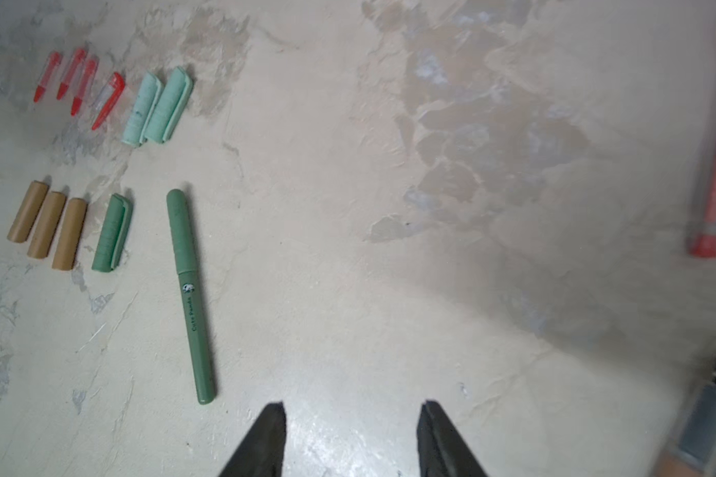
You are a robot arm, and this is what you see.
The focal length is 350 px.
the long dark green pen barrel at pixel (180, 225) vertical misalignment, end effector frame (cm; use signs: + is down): 2
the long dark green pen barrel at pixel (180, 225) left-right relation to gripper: left
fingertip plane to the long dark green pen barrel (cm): 16
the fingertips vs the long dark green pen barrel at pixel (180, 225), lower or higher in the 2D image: lower
